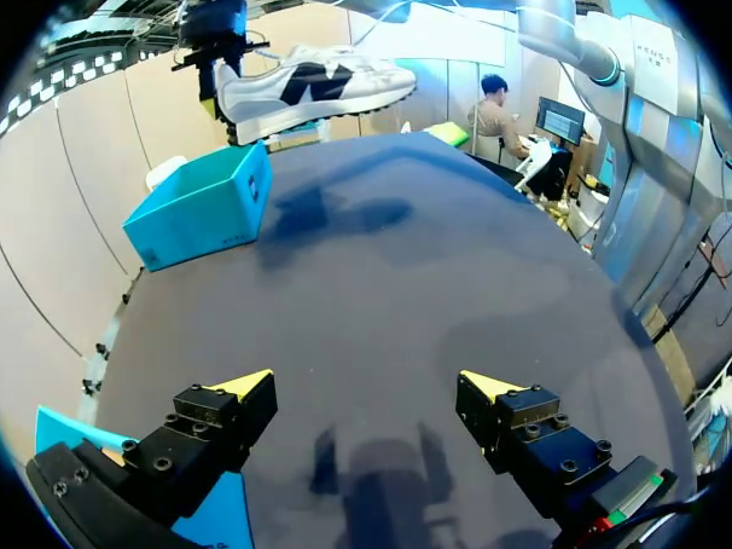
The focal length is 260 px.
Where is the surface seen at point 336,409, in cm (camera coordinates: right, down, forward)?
(-3.2, 14.2, 24.3)

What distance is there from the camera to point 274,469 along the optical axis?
0.192m

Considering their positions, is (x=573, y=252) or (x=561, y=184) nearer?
(x=573, y=252)

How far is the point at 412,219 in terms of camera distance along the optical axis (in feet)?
1.586

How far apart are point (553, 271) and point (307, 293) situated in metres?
0.410

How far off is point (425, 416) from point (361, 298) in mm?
180

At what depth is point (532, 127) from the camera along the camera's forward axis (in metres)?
1.949

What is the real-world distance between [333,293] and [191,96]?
2710 millimetres

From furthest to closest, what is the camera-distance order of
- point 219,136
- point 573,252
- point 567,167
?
1. point 219,136
2. point 567,167
3. point 573,252

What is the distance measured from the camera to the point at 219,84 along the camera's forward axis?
0.215 meters

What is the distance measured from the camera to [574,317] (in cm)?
28.6

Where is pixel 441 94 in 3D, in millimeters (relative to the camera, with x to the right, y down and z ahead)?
(657, -1579, 1770)

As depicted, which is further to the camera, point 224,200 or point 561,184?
point 561,184

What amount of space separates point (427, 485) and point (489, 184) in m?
0.659

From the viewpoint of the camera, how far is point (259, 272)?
40.7cm

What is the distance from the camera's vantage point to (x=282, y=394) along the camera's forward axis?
25.6cm

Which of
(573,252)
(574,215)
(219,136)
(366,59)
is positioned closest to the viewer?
(366,59)

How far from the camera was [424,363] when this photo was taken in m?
0.274

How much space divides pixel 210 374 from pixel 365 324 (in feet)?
0.721

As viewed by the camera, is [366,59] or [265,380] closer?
[265,380]

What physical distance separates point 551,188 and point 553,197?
0.420ft

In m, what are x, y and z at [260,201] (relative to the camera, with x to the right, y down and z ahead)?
(-0.246, -0.170, 0.542)

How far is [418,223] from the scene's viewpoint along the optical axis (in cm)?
47.1
